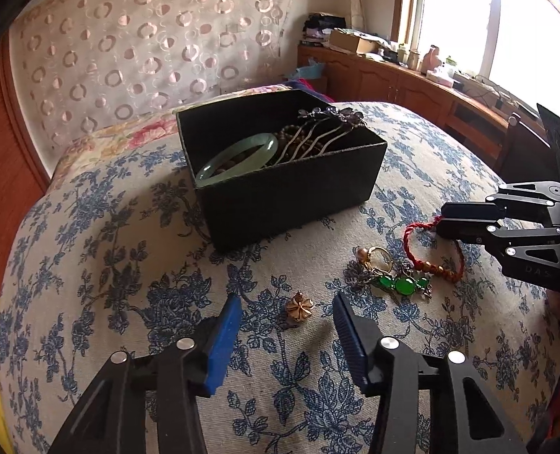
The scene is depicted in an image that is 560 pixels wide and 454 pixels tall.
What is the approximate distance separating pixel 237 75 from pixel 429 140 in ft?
6.38

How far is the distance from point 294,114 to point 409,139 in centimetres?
17.1

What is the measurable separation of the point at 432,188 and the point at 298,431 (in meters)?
0.24

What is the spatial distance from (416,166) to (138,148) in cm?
33.8

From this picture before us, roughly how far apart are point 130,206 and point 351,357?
0.21 metres

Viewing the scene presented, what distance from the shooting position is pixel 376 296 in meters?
0.13

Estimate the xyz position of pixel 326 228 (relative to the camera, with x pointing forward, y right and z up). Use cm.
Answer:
(16.7, 3.3, -0.1)

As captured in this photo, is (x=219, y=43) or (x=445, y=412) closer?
(x=445, y=412)

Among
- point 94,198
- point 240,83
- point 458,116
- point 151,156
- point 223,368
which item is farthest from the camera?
point 240,83

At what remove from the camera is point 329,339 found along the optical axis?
11.5 cm

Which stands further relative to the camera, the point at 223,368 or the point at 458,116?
the point at 458,116

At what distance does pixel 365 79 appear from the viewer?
131.1 cm

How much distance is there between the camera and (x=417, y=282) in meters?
0.13

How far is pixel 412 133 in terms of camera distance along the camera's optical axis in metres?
0.29

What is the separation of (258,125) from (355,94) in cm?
160.9

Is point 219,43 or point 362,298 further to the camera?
point 219,43

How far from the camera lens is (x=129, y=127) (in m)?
0.99

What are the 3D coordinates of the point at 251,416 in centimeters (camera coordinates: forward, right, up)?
(8.7, -1.5, -9.2)

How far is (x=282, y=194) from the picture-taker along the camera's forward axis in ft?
0.44

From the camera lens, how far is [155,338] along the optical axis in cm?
11.2

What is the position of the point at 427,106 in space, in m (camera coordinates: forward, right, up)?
(1.007, 0.820, 0.697)

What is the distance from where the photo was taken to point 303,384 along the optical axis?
0.324 ft

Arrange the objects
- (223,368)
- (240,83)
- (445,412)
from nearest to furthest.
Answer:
(445,412) → (223,368) → (240,83)
